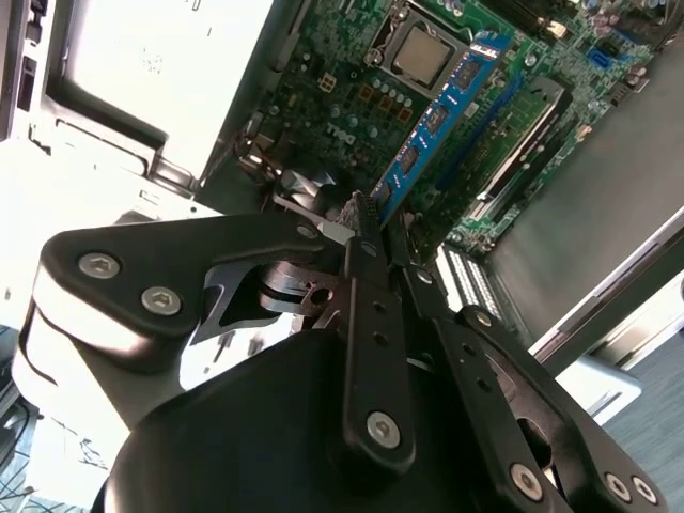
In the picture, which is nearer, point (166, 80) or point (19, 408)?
point (166, 80)

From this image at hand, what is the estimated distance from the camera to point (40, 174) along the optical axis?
0.218 m

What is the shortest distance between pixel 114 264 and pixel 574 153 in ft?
1.247

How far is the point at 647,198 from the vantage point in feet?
0.910

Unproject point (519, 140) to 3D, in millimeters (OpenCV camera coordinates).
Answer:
(121, -76, 285)

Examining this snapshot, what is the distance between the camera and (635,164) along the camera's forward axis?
0.975 feet

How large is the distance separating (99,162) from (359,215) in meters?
0.147

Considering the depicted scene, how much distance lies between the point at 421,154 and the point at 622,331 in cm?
46.0

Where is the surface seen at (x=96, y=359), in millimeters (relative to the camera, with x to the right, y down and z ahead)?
(-42, 18, 73)

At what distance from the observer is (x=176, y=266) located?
0.085 m

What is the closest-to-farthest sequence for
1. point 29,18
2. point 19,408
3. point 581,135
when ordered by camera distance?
point 29,18 < point 581,135 < point 19,408

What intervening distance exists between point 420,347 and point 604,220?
26.6cm

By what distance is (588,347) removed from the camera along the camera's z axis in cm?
26.4

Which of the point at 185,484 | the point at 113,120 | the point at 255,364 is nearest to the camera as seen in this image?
the point at 185,484

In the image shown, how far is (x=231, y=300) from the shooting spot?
0.359 ft

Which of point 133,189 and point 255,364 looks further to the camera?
point 133,189

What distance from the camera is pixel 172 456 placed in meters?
0.056

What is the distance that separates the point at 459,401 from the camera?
0.081 metres

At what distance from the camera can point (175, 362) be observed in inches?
3.04

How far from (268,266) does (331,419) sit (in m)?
0.051

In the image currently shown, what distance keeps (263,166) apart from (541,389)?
0.261m

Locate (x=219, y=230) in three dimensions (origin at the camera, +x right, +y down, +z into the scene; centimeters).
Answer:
(-2.9, -0.5, 10.1)
